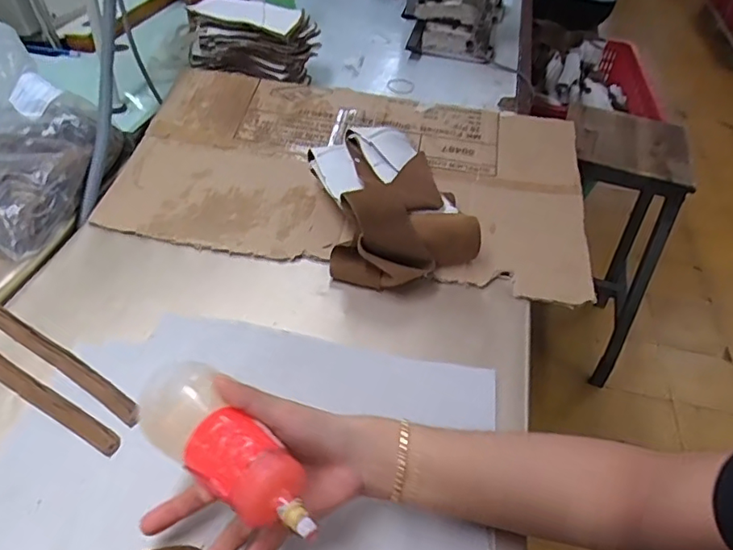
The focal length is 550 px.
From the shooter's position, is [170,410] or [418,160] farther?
[418,160]

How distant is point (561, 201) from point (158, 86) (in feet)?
2.054

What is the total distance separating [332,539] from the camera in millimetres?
419

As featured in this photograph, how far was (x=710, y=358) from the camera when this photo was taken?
154.1 cm

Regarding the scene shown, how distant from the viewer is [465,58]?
39.60 inches

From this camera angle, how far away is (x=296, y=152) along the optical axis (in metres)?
0.751

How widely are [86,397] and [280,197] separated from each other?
327 millimetres

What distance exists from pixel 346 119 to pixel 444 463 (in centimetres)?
54.7

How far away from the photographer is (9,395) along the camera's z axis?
485mm

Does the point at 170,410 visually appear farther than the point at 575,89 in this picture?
No

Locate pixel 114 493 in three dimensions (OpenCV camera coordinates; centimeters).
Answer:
(-19.5, 16.8, 42.9)

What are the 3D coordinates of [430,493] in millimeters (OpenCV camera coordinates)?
(46, 157, 396)

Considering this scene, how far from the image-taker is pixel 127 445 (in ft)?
1.494

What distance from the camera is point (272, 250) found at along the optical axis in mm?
639

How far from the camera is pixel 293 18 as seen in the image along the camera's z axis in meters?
0.833

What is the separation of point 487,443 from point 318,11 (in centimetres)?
100.8

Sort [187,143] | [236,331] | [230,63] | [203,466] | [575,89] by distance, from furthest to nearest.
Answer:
1. [575,89]
2. [230,63]
3. [187,143]
4. [236,331]
5. [203,466]

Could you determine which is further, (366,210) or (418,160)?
(418,160)

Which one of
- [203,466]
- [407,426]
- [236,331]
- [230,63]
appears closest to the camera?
[203,466]

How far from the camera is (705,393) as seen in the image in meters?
1.468

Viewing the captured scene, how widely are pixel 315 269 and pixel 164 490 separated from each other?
0.921 ft

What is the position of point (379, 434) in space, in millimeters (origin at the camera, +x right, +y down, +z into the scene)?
(10, 117, 406)

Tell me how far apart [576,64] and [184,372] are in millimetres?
1585
